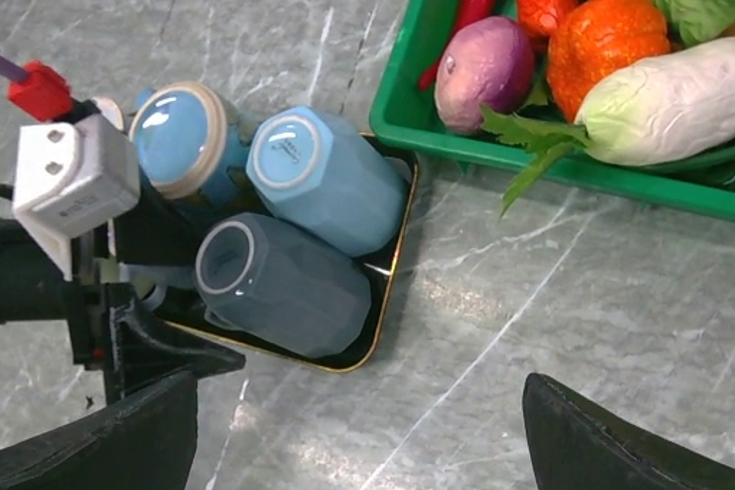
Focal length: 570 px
Is the tray at x=182, y=309 to the gripper's left or to its right? Reply in plain English. -> To reach the tray at x=182, y=309, the hand has to go left.
How much lateral travel brings the tool tip in line with the green vegetable crate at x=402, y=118, in cm? Reply in plain English. -> For the fingers to line up with the green vegetable crate, the hand should shift 1.9 cm to the right.
